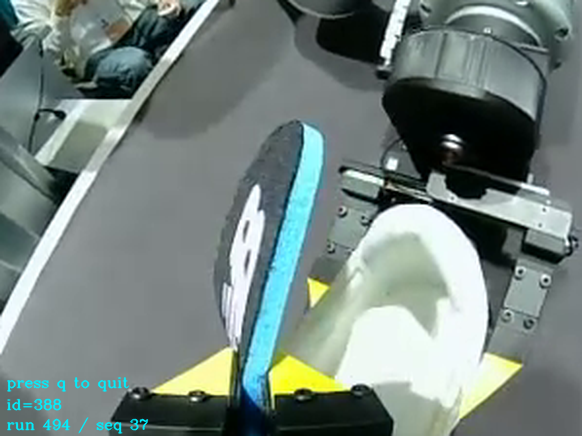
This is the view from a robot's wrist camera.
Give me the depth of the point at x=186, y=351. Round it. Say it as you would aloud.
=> twenty-eight centimetres
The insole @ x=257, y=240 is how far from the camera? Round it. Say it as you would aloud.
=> twelve centimetres
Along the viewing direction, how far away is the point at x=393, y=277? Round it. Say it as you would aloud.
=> fourteen centimetres
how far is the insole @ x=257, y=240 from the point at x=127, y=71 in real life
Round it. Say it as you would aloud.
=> one hundred twenty-five centimetres
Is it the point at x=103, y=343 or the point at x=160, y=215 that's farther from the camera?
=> the point at x=160, y=215
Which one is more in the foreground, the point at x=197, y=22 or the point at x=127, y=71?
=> the point at x=197, y=22
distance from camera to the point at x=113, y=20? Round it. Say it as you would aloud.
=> one hundred twenty centimetres
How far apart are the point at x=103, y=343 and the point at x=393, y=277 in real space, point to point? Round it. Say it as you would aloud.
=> twenty-six centimetres
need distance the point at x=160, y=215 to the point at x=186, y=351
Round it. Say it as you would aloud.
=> thirteen centimetres
